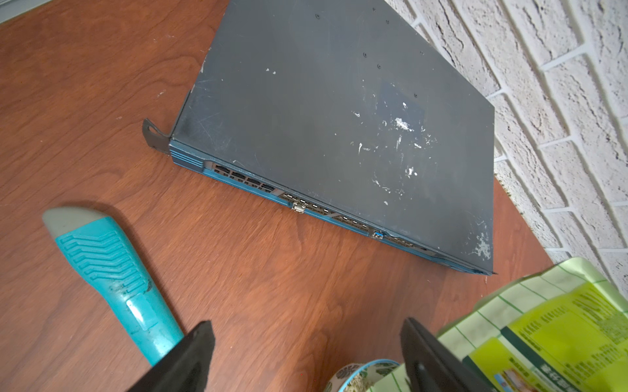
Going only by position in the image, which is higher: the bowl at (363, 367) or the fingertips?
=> the fingertips
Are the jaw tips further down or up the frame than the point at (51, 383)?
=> up
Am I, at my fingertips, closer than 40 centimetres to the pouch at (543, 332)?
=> yes
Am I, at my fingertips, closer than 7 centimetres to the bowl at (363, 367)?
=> no
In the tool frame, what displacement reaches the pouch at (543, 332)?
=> right 16.5 centimetres / down 5.8 centimetres / forward 3.6 centimetres
